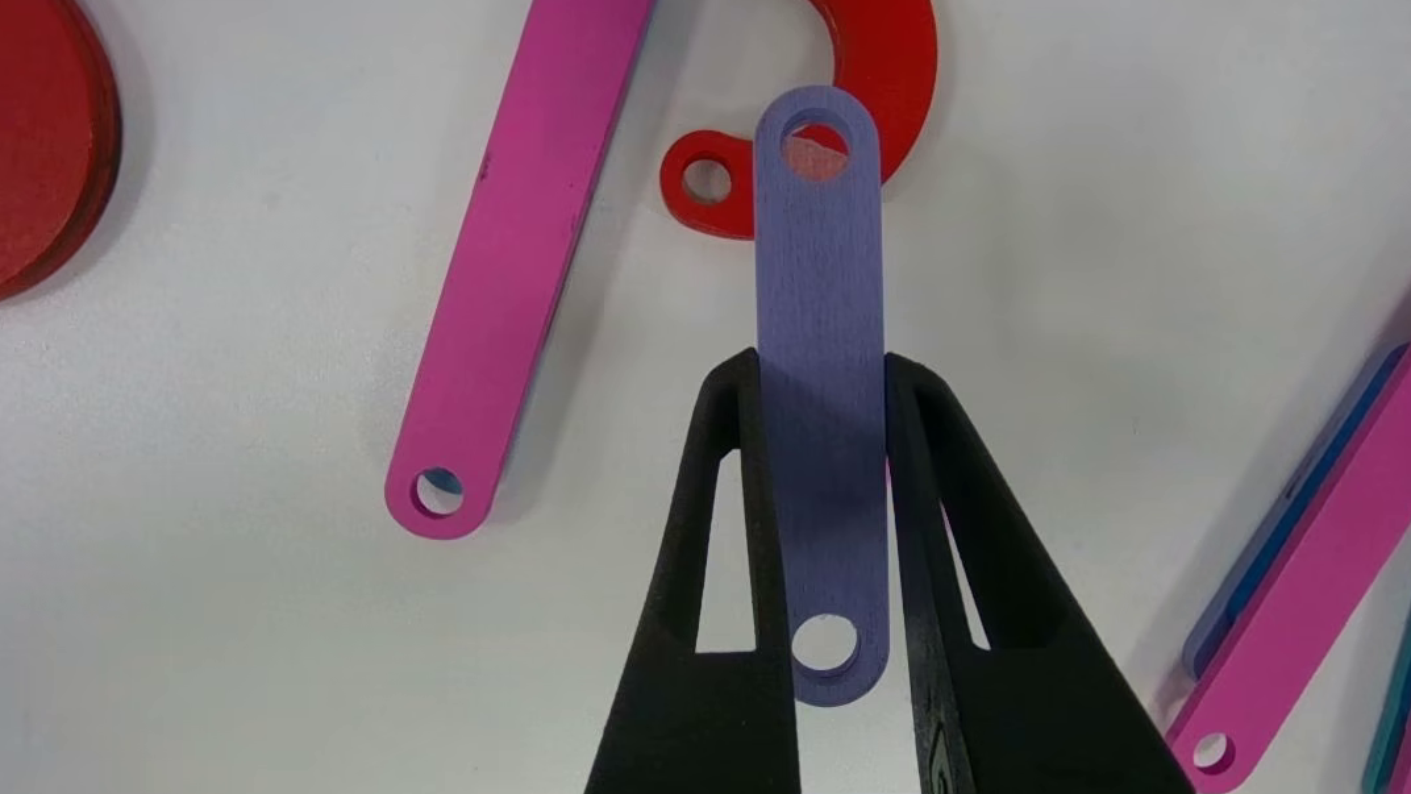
A guess about which side of the purple strip located at x=819, y=344 the pink strip located at x=521, y=227 is on turned out incorrect. Which side was guessed, right or left?
Answer:
Right
Suppose the robot picks up the red curve, then the pink strip located at x=521, y=227. Which way does its hand move between the picks, right or left?
Answer:
Left
